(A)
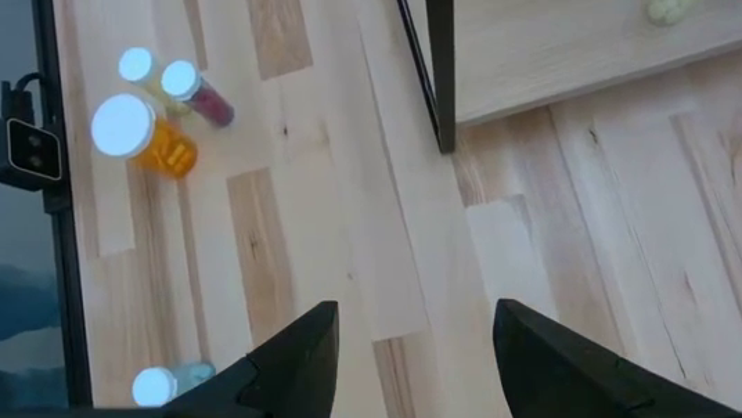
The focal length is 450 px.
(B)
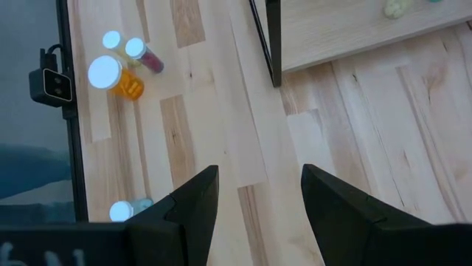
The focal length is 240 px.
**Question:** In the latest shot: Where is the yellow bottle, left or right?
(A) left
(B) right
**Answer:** A

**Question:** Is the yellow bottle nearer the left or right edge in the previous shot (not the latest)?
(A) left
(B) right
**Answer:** A

